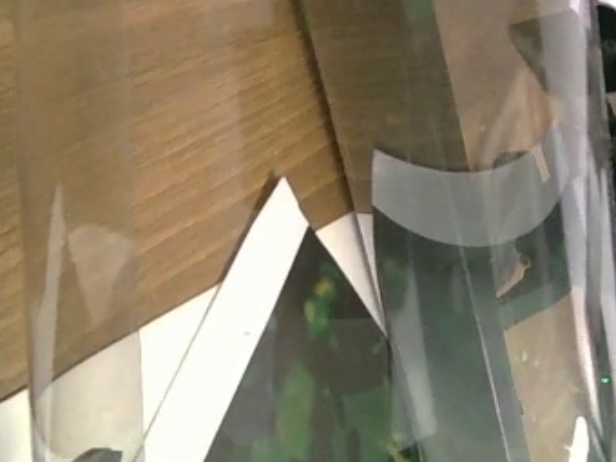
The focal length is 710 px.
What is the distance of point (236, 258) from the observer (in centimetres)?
14.8

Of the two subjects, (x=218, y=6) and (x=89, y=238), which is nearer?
(x=89, y=238)

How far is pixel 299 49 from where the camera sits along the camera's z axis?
172 millimetres

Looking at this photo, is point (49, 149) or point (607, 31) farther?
point (607, 31)

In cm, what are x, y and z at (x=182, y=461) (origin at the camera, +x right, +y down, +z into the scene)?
(-2.3, 4.2, 13.1)

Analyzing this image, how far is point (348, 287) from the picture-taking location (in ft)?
0.603

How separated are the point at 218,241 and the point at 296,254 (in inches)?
1.06

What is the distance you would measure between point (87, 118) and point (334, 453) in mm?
101

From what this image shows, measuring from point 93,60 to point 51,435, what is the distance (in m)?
0.060

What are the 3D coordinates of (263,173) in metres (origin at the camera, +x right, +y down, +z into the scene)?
(-0.009, -0.013, 0.157)

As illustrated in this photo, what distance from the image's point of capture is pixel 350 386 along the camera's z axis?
7.13 inches

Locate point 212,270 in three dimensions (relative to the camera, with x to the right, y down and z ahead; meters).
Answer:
(-0.018, 0.008, 0.142)

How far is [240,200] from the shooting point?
150 millimetres

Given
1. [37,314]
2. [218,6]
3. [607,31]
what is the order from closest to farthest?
1. [37,314]
2. [218,6]
3. [607,31]

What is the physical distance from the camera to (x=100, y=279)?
0.119m

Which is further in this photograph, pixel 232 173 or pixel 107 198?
pixel 232 173

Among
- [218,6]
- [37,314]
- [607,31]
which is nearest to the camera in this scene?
[37,314]

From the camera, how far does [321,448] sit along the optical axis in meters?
0.169

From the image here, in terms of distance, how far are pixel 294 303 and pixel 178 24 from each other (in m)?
0.065

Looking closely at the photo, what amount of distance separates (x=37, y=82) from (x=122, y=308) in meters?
0.039

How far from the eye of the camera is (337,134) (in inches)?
7.17

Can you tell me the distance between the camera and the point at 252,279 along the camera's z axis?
0.497 feet
